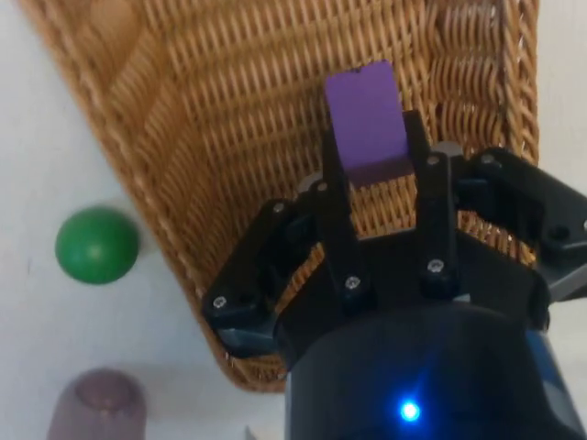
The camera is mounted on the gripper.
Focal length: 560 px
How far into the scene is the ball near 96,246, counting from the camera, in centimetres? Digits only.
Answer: 30.6
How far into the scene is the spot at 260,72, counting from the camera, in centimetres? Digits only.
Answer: 28.3
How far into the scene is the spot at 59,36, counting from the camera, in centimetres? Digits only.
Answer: 21.4
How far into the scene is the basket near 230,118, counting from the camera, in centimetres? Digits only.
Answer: 29.6
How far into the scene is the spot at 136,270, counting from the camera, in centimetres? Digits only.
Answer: 36.4
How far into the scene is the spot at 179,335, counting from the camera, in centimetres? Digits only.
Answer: 40.3
